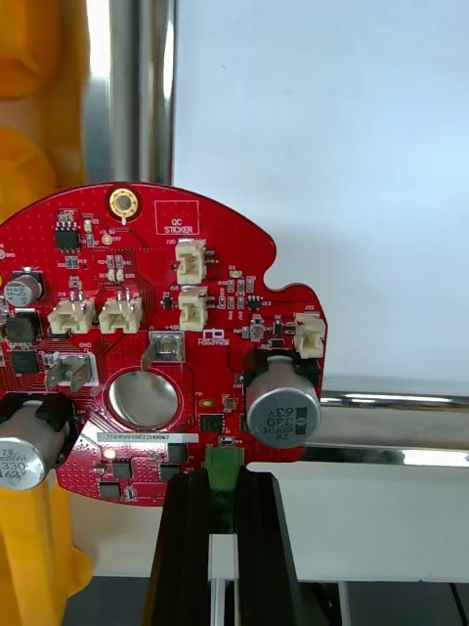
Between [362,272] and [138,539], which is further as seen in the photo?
[138,539]

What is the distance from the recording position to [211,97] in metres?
0.155

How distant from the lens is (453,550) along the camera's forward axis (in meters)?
0.273

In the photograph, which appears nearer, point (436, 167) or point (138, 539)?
point (436, 167)

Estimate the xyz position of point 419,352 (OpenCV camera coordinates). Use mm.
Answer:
(104, 26, 205)

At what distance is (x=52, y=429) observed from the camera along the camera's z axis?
0.094 m

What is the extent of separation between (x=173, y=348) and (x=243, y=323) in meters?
0.019

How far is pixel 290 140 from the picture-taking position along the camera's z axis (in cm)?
16.2

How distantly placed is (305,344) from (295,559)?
247mm

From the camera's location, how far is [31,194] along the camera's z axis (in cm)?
16.2

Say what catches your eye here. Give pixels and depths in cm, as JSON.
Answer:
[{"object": "circuit board", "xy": [165, 333], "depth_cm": 9.7}]

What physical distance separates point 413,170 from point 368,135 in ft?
0.087

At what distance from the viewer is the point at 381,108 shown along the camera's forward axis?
15.9 cm

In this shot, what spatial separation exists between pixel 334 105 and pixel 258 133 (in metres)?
0.033

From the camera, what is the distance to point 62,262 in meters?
0.091

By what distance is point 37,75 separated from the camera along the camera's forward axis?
0.149 metres

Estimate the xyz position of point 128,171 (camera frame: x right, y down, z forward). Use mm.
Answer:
(-41, -56, 163)

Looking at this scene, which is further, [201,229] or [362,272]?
[362,272]
